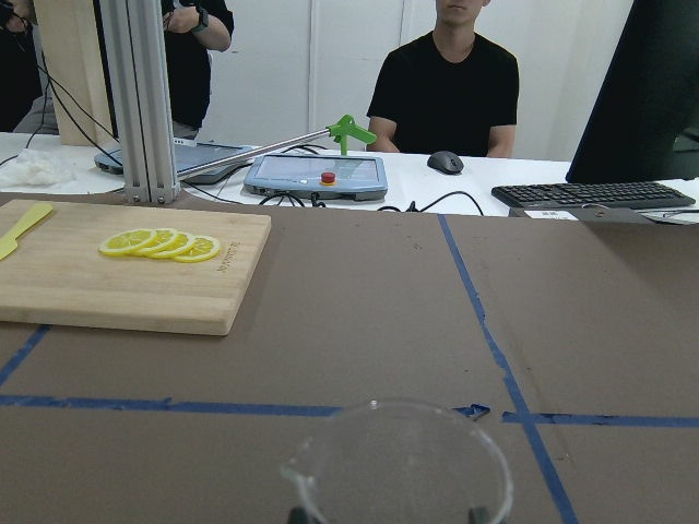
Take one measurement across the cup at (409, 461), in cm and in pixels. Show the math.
Physical span ~ 14.4 cm
Endpoints: (288, 461), (505, 461)
Span in pixels = 505 - 288 = 217 px
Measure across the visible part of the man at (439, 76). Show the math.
Physical span ~ 44.0 cm
Endpoints: (380, 73), (518, 80)
Span in pixels = sqrt((518 - 380)**2 + (80 - 73)**2) = 138 px
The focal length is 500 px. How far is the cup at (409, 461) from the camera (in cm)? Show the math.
Distance from the camera = focal length * physical span / span in pixels = 500 * 14.4 / 217 = 33.2 cm
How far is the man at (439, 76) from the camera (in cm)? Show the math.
Distance from the camera = focal length * physical span / span in pixels = 500 * 44.0 / 138 = 159.4 cm
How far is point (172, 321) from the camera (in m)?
0.436
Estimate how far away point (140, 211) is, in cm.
62.8
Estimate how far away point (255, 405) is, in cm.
37.2
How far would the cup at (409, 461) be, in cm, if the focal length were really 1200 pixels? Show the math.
Distance from the camera = focal length * physical span / span in pixels = 1200 * 14.4 / 217 = 79.6 cm
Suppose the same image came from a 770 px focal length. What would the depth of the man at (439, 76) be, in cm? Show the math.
Distance from the camera = focal length * physical span / span in pixels = 770 * 44.0 / 138 = 245.5 cm
